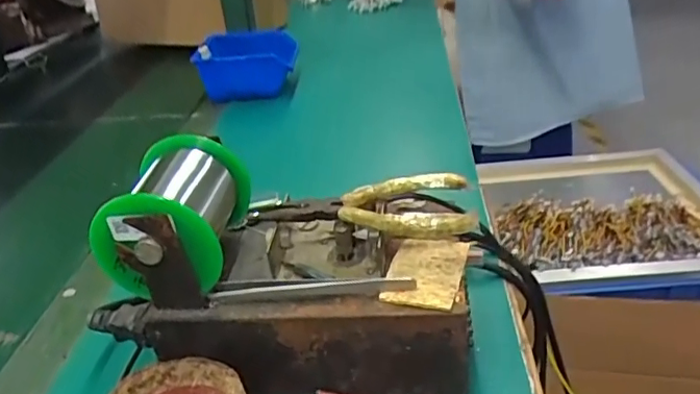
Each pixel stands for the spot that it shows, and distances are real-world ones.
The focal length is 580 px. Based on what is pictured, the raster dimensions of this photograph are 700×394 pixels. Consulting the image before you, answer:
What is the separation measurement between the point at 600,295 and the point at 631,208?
27.3cm

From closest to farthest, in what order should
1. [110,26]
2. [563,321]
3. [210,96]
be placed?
[210,96]
[563,321]
[110,26]

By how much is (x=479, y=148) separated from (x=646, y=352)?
28.58 inches

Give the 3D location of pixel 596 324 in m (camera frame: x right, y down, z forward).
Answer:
(0.401, 0.208, 0.950)

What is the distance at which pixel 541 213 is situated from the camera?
113.6cm

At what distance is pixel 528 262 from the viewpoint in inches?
40.86

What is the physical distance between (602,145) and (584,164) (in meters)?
1.042

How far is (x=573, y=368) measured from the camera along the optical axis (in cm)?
100.2

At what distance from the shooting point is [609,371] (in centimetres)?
99.7

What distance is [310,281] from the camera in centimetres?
32.5

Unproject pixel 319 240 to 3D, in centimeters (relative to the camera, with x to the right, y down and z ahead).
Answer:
(-1.9, 2.6, 35.7)

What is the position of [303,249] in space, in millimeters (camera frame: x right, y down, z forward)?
(-28, 32, 355)

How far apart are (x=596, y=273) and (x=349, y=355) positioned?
30.62 inches

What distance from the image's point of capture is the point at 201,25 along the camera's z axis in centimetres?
92.2

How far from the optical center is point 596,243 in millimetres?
1033

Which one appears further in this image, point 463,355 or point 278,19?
point 278,19

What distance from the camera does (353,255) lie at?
0.353 metres

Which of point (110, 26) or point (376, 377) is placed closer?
point (376, 377)

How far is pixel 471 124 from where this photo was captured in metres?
1.493

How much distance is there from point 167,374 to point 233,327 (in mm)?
49

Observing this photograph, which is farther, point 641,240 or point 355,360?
point 641,240

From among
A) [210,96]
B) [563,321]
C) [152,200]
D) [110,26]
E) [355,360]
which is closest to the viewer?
[152,200]

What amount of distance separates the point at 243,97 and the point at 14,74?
0.490m
